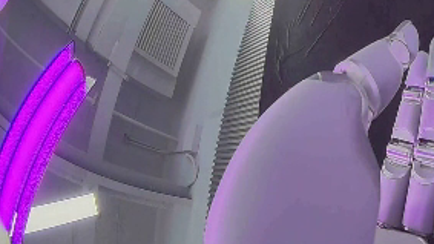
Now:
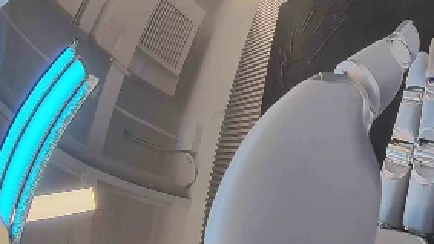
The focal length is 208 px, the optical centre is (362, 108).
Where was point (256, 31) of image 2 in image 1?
[252, 27]
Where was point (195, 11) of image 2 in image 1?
[190, 11]
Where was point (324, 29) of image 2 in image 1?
[320, 21]
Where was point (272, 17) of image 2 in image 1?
[267, 12]
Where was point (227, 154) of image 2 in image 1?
[227, 152]
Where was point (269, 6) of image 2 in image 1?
[264, 1]
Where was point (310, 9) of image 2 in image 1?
[305, 2]
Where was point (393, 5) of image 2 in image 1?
out of view
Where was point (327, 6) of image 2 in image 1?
out of view
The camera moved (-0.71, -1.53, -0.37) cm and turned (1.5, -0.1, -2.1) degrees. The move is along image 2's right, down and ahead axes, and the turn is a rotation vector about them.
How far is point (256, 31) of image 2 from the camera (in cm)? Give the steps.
Match in image 1: (252, 27)
Lens distortion: too large to triangulate
Estimated depth ≈ 159.2 cm
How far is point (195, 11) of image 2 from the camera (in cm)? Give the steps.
Match in image 1: (190, 11)
Lens distortion: too large to triangulate
Estimated depth ≈ 171.5 cm
